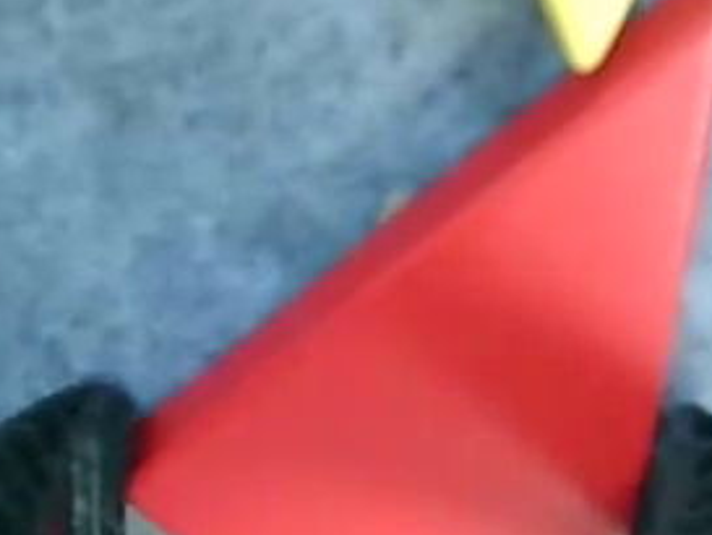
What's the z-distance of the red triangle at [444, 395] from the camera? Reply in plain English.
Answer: It's about 10.5 centimeters away.
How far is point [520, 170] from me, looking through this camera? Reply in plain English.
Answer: I'd estimate 9.5 centimeters.
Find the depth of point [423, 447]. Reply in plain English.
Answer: Somewhere near 10.8 centimeters.
